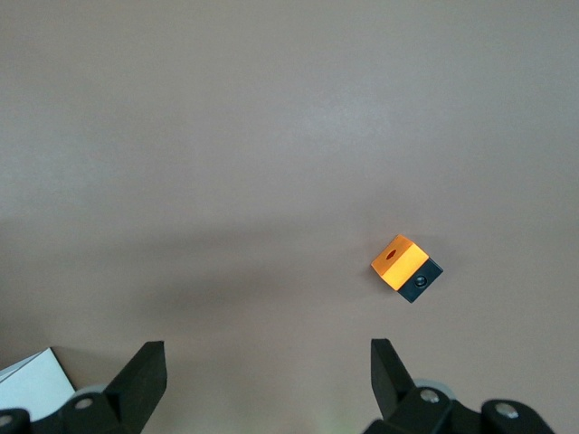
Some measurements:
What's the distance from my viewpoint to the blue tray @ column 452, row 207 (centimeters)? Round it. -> not in the image
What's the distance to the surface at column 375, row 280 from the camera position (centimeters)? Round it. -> 60
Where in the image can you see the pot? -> pot not found
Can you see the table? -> yep
